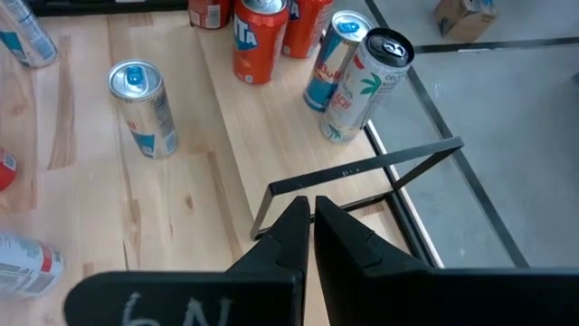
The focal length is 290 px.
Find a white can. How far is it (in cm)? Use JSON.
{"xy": [366, 86], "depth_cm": 31.1}
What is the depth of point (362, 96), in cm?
32.5
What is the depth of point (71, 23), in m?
0.478
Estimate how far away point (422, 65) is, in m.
1.863
